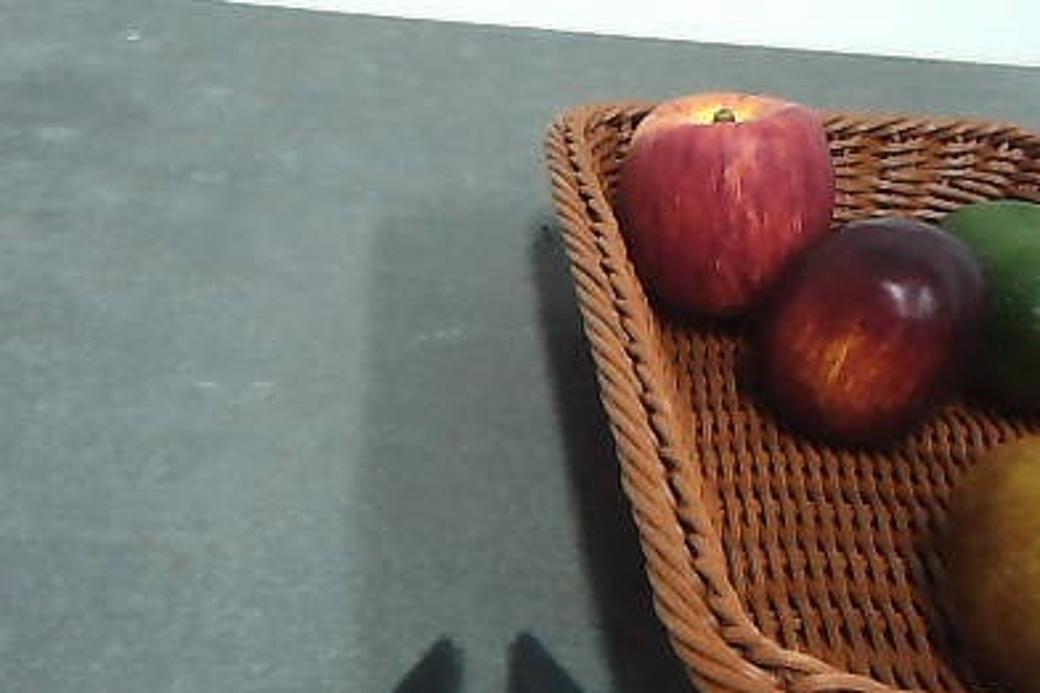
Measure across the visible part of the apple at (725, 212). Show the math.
Physical size ≈ 7.1 cm
Edges: (725, 94), (725, 314)
Size in pixels = 314 − 94 = 220 px
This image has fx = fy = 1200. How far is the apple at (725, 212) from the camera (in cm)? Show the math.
Depth = focal length × physical size ÷ size in pixels = 1200 × 7.1 ÷ 220 = 38.7 cm
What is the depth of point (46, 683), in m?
0.263
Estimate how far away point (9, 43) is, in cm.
60.6
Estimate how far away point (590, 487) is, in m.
0.339
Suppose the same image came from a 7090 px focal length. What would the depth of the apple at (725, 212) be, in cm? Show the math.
Depth = focal length × physical size ÷ size in pixels = 7090 × 7.1 ÷ 220 = 228.8 cm
